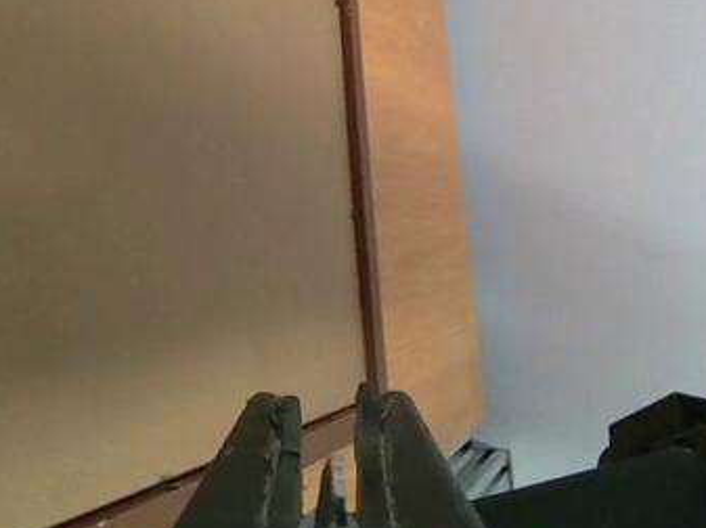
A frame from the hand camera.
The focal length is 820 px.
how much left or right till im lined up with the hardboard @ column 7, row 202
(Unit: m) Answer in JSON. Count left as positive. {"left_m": 0.098}
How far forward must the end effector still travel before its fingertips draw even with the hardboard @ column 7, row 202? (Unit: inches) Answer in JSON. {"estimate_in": 5.5}
